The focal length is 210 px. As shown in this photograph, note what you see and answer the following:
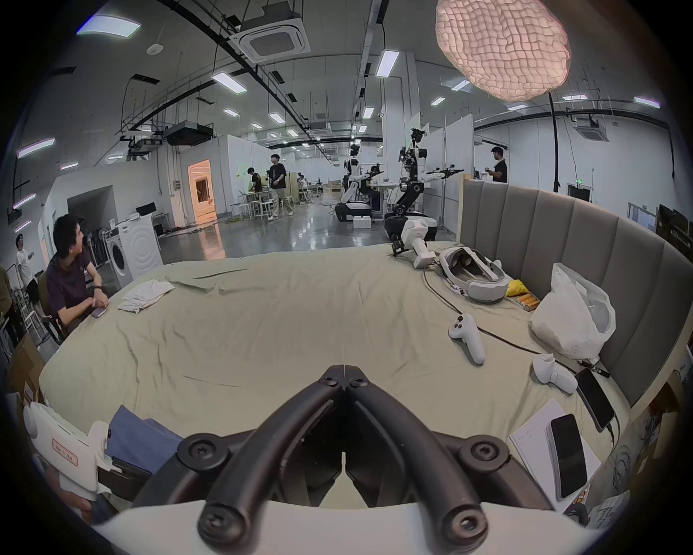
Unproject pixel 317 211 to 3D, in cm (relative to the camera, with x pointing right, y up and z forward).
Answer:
(-77.7, 176.1, 521.0)

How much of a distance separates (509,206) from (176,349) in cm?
116.8

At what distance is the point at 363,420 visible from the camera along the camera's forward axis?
0.07 metres

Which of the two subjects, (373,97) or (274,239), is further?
(373,97)

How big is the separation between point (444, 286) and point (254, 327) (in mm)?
581

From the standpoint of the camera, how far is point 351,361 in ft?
1.26

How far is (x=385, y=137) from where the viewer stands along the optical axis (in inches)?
189.91

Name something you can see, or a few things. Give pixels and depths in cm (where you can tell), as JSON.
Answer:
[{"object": "white headset", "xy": [473, 276]}, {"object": "white game-style controller", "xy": [466, 337], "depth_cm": 38.1}, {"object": "seated person", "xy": [72, 276]}]

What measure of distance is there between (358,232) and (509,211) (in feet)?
8.90

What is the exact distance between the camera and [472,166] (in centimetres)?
197.9

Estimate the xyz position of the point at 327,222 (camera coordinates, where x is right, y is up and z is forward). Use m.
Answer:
(-0.389, 1.126, 4.033)

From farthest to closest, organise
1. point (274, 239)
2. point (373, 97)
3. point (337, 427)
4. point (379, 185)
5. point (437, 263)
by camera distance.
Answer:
point (373, 97)
point (379, 185)
point (274, 239)
point (437, 263)
point (337, 427)

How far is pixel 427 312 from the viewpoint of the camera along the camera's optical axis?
0.51m

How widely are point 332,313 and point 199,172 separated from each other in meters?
7.94

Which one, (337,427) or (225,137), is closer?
(337,427)

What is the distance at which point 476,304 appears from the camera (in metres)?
0.52

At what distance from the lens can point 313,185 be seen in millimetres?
6260

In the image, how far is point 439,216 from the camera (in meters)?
3.30
